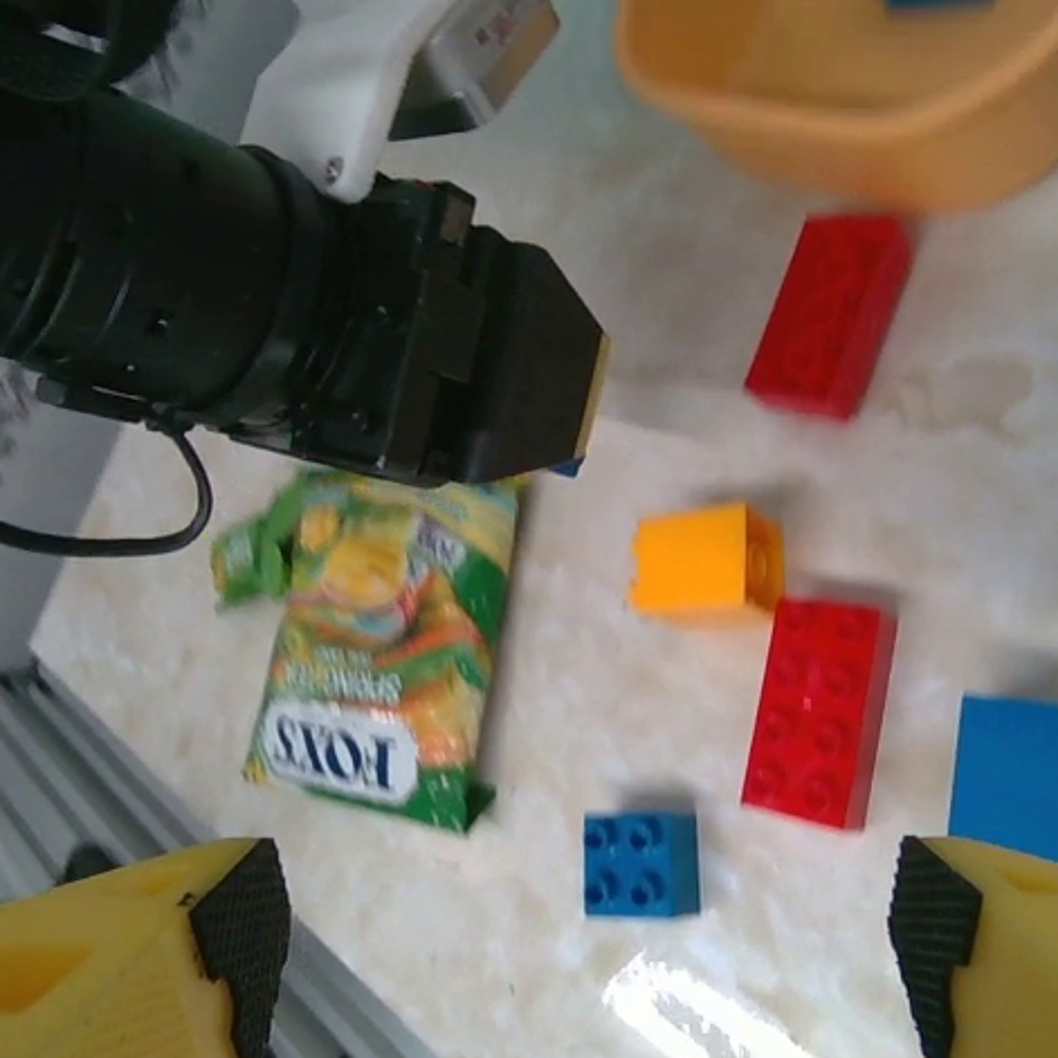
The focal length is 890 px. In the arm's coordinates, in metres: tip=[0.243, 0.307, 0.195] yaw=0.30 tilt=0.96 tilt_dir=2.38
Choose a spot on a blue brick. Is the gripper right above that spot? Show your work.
Blue brick: pixel (1027, 791)
Spot straight below the gripper: (983, 872)
Offset right in the picture ≈ 0.019 m
Offset up in the picture ≈ 0.018 m
Picture right, in the arm's axes = (cos(yaw), sin(yaw)) = (cos(0.30), sin(0.30)) = (0.955, 0.296)
Picture up, in the arm's axes = (-sin(yaw), cos(yaw)) = (-0.296, 0.955)
Move = offset right · picture right + offset up · picture up = 0.019 · (0.955, 0.296) + 0.018 · (-0.296, 0.955) = (0.013, 0.023) m
New position = tip + move = (0.243, 0.307) + (0.013, 0.023) = (0.256, 0.330) m
Length of the move = √(0.013² + 0.023²) = 0.026 m
Lined up (within 0.02 m)? 0.026 ≥ 0.02, so no
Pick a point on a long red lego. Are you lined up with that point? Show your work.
Long red lego: pixel (827, 663)
Spot straight below the gripper: (983, 872)
Offset right in the picture ≈ -0.029 m
Offset up in the picture ≈ 0.057 m
Picture right, in the arm's axes = (cos(yaw), sin(yaw)) = (cos(0.30), sin(0.30)) = (0.955, 0.296)
Picture up, in the arm's axes = (-sin(yaw), cos(yaw)) = (-0.296, 0.955)
Move = offset right · picture right + offset up · picture up = -0.029 · (0.955, 0.296) + 0.057 · (-0.296, 0.955) = (-0.045, 0.046) m
New position = tip + move = (0.243, 0.307) + (-0.045, 0.046) = (0.198, 0.353) m
Length of the move = √((-0.045)² + 0.046²) = 0.064 m
Lined up (within 0.02 m)? 0.064 ≥ 0.02, so no
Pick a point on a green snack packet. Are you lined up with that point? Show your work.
Green snack packet: pixel (378, 679)
Spot straight below the gripper: (983, 872)
Offset right in the picture ≈ -0.205 m
Offset up in the picture ≈ 0.073 m
Picture right, in the arm's axes = (cos(yaw), sin(yaw)) = (cos(0.30), sin(0.30)) = (0.955, 0.296)
Picture up, in the arm's axes = (-sin(yaw), cos(yaw)) = (-0.296, 0.955)
Move = offset right · picture right + offset up · picture up = -0.205 · (0.955, 0.296) + 0.073 · (-0.296, 0.955) = (-0.217, 0.009) m
New position = tip + move = (0.243, 0.307) + (-0.217, 0.009) = (0.026, 0.316) m
Length of the move = √((-0.217)² + 0.009²) = 0.217 m
Lined up (within 0.02 m)? 0.217 ≥ 0.02, so no
